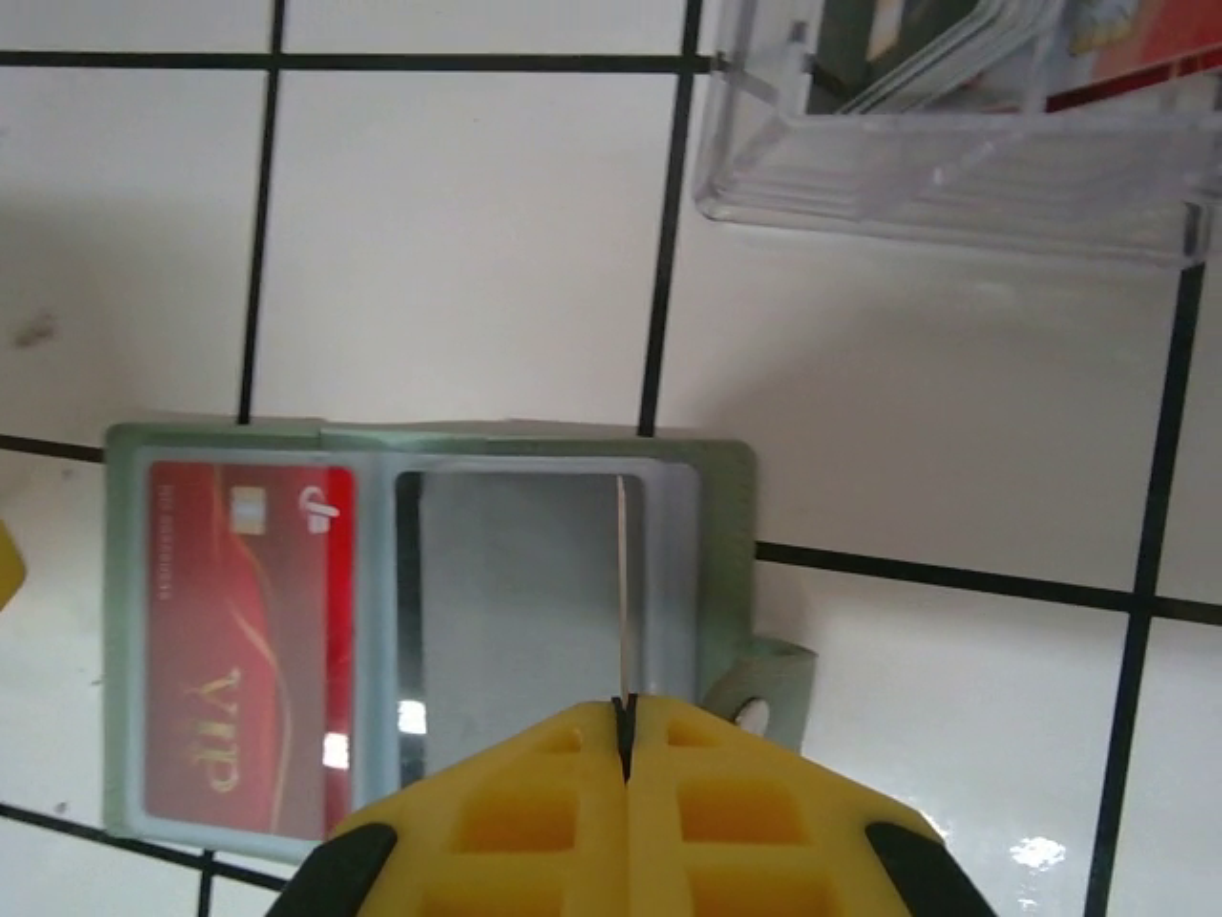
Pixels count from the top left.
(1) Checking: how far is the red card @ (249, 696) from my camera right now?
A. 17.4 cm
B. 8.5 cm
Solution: A
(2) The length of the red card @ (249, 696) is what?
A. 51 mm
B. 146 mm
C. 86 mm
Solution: C
